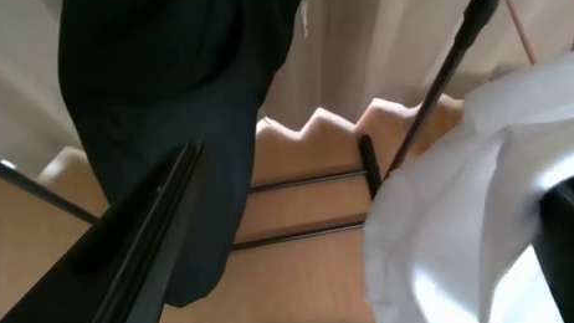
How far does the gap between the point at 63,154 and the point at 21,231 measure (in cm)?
25.5

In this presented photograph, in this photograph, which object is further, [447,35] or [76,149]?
[76,149]

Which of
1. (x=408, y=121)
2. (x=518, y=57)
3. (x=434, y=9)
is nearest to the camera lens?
(x=434, y=9)

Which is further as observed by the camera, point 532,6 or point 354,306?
point 354,306

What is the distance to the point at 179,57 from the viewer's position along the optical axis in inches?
12.41

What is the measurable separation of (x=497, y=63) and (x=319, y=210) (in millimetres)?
680

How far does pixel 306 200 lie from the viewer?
1.26 metres

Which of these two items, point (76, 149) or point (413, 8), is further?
point (76, 149)

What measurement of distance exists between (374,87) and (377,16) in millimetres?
354

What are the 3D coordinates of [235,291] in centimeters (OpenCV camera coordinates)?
(-14.3, 36.5, 115.9)

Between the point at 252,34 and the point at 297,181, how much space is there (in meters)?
0.95

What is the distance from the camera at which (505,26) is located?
99.6 cm

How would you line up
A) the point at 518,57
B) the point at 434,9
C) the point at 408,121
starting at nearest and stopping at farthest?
the point at 434,9, the point at 518,57, the point at 408,121

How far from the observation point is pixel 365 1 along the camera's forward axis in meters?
0.84

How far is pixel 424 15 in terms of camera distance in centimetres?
94.8

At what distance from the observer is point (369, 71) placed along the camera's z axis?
1.08m

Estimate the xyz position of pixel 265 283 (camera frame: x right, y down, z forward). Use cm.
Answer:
(-6.0, 34.7, 116.3)

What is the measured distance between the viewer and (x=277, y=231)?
1.23 meters

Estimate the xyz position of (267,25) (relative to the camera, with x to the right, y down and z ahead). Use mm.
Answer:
(-16, -117, 355)

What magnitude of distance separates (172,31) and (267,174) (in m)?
1.01

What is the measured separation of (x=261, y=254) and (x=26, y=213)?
72.7 cm

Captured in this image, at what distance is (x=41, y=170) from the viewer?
1367mm

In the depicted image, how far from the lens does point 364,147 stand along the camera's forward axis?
4.285 feet
